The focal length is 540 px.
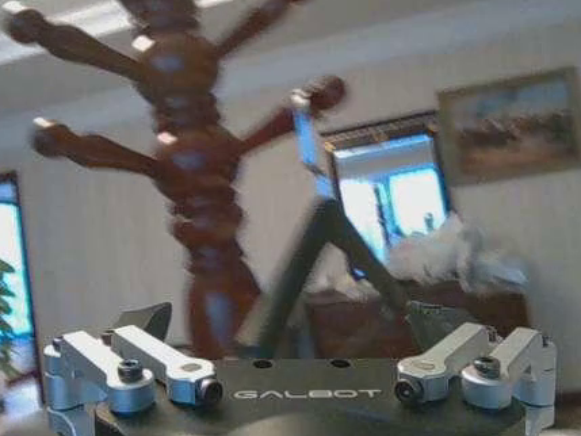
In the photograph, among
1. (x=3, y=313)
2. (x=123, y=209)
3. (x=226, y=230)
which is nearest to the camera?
(x=226, y=230)

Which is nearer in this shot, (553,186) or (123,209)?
(553,186)

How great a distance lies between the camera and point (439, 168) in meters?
3.391

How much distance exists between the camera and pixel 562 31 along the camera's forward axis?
10.788 feet

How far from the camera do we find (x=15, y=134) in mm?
3998

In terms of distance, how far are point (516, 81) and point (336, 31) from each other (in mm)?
1163

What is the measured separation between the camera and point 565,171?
10.806ft

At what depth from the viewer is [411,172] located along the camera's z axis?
342.2cm

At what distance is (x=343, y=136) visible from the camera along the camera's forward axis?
3479mm

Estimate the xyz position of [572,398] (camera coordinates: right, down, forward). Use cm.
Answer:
(165.8, 106.4, 327.5)

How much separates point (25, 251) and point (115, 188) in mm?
882

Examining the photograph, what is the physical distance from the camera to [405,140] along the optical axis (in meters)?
3.423

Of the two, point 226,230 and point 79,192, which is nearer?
point 226,230

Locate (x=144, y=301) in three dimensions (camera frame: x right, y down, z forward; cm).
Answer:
(-103.1, 58.5, 374.2)

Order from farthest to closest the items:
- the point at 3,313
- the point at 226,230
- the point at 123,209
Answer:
the point at 3,313 → the point at 123,209 → the point at 226,230

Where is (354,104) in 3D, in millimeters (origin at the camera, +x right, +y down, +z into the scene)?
(417, -747, 3510)

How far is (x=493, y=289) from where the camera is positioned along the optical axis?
9.386ft

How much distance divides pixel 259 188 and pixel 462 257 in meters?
1.404

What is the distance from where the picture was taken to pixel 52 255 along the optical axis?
392.5cm

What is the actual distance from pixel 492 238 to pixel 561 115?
85.6 cm

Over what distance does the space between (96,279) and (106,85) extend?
1401mm

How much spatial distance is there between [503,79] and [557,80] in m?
0.310

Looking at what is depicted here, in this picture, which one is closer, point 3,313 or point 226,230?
point 226,230
